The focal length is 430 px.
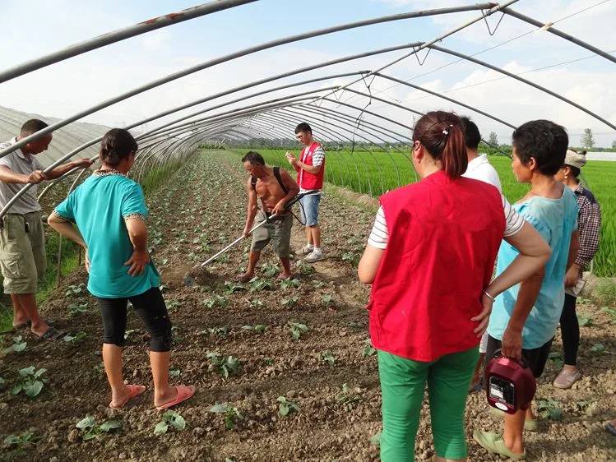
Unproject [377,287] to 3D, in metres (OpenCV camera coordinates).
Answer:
(0.27, 0.22, 1.65)

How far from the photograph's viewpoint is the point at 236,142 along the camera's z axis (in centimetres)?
3954

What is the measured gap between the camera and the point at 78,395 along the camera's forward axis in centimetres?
319

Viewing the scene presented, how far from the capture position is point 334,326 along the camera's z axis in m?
4.32

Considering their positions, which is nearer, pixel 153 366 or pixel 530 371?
pixel 530 371

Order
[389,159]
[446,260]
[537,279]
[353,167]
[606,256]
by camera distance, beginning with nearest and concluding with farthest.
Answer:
[446,260]
[537,279]
[606,256]
[353,167]
[389,159]

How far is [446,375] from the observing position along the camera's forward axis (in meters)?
1.76

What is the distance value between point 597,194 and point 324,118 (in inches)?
275

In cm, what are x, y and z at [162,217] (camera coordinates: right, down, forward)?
(-339, -32, 995)

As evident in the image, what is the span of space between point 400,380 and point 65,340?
3.41 meters

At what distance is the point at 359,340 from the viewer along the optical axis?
13.3 ft

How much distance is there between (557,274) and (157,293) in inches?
96.2

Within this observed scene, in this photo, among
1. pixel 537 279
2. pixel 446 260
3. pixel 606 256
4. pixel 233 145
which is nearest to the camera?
pixel 446 260

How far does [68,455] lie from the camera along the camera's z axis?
103 inches

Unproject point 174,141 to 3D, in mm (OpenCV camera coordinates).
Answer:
(-4381, -2936, 14067)

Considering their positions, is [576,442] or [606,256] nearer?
[576,442]

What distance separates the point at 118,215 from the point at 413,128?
187 cm

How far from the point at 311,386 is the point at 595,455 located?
185 cm

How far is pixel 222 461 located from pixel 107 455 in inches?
28.1

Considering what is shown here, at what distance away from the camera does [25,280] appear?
12.6 ft

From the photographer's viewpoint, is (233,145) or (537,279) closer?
(537,279)

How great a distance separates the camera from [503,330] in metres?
2.39

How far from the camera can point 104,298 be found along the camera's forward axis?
2773mm
